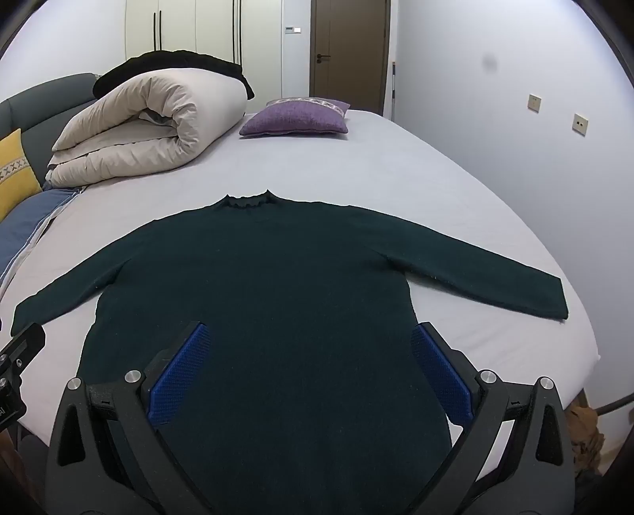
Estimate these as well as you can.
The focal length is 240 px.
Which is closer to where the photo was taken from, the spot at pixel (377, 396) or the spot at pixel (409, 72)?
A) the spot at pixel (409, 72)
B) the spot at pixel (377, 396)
B)
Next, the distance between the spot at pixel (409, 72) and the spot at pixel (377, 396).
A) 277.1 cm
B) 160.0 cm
A)
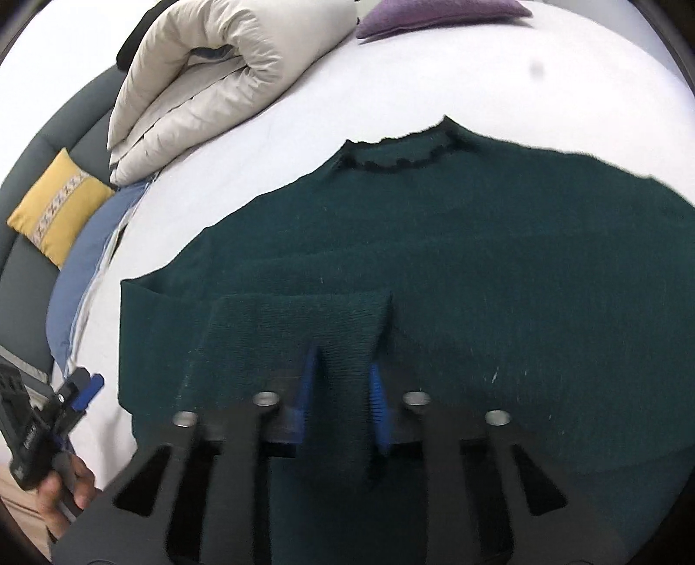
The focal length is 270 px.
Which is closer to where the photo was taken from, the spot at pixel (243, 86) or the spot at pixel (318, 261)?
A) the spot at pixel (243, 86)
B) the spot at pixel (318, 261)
B)
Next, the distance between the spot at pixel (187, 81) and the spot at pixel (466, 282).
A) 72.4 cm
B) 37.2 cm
A)
